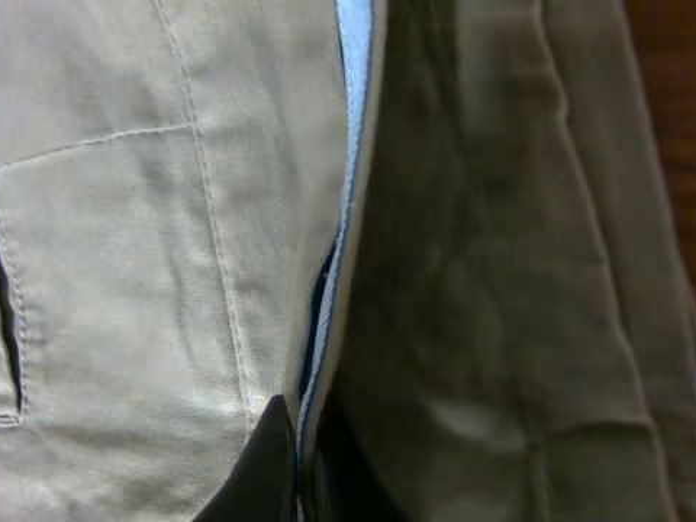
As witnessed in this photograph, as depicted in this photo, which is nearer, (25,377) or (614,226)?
(614,226)

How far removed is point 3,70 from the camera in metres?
0.120

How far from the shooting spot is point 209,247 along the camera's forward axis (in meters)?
0.113

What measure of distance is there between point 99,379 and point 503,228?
108mm

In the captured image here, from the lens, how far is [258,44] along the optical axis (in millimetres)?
106

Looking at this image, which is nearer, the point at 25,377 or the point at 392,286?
the point at 392,286

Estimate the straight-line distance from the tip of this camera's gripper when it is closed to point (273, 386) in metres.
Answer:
0.022

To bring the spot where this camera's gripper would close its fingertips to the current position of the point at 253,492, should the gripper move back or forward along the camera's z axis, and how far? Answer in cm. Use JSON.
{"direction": "back", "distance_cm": 3.7}

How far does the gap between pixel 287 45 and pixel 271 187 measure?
0.032m

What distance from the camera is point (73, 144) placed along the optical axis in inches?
4.64

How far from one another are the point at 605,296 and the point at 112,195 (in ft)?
0.375

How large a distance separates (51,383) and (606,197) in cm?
14.1

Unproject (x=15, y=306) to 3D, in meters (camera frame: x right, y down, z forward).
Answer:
(-0.094, 0.013, 0.123)

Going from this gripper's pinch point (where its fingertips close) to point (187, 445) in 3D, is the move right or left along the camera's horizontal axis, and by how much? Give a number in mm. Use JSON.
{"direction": "left", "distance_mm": 32}

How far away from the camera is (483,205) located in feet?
0.318

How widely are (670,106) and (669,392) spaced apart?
2.02 inches

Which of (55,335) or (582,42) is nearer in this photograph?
(582,42)

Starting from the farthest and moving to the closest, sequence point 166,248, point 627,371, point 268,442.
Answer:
point 166,248 → point 627,371 → point 268,442

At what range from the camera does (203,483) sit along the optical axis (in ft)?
0.388

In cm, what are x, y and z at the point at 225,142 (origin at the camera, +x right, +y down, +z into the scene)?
(-3.0, -2.8, 11.0)

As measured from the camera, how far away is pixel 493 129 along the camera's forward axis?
0.095 metres

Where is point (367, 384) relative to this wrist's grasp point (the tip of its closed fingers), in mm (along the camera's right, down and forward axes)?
(13, -6, 13)

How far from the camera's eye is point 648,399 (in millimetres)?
94

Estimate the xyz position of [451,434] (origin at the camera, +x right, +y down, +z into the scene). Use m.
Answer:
(0.022, 0.037, 0.103)

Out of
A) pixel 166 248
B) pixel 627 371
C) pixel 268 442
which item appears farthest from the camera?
pixel 166 248

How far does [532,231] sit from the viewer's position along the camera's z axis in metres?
0.095

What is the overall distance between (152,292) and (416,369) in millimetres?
68
